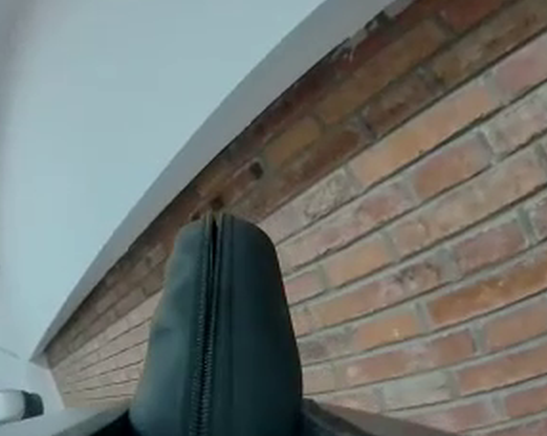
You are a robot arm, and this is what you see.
Q1. Distance to the point at x=182, y=75 exceeds distance to the fine-toothed zipper at x=205, y=324 by how much in inches?
A1. Depth difference is 14.0 inches.

Q2. Distance to the point at x=127, y=343 exceeds distance to the point at x=291, y=58 by how much in inches?
A2. Depth difference is 19.2 inches.

Q3. Distance to the point at x=4, y=264 exceeds distance to the point at x=136, y=140 by how much in inches?
A3. Depth difference is 43.8 inches.

Q4. Find the real distance, not the image one, between the fine-toothed zipper at x=205, y=324 and the point at x=291, y=58. In inches, please.
A4. Around 15.9 inches.

